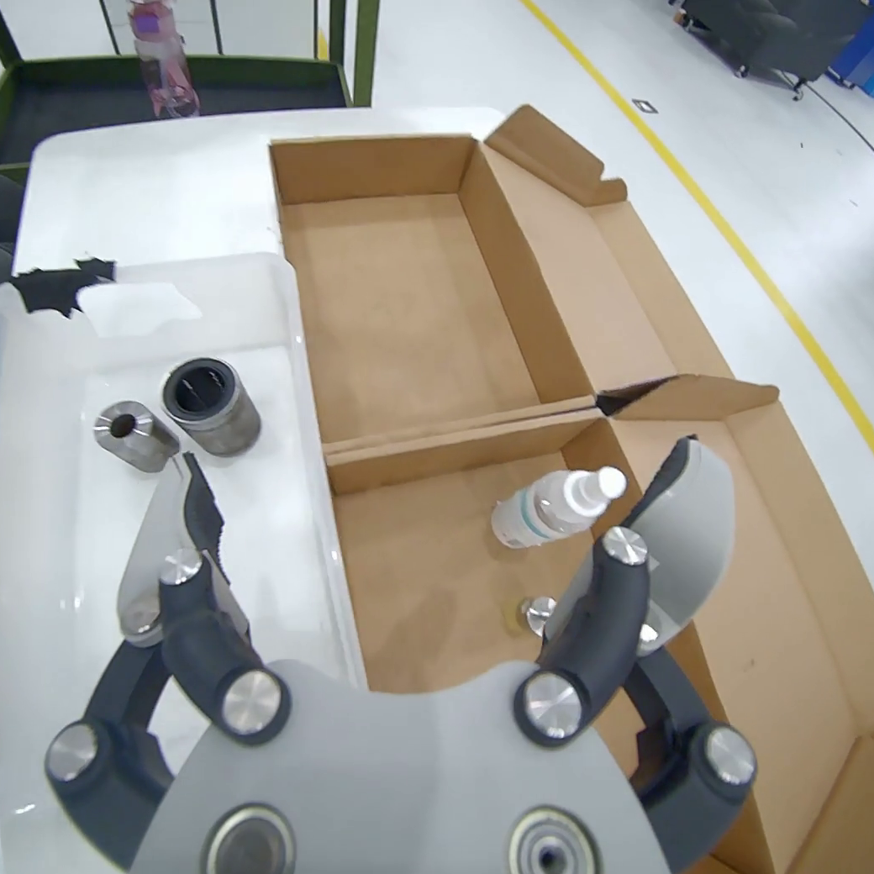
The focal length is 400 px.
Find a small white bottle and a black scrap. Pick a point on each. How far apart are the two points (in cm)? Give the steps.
Small white bottle: pixel (556, 508), depth ≈ 23.3 cm
Black scrap: pixel (59, 286), depth ≈ 25.8 cm
Gap in the image plane ≈ 35.2 cm
Depth gap = 25.8 - 23.3 = 2.5 cm
Straight-line distance = √(gap in the image plane² + depth gap²) = √(35.2² + 2.5²) = 35.3 cm
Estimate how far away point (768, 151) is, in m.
2.00
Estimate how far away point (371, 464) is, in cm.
27.9
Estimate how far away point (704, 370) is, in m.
0.45
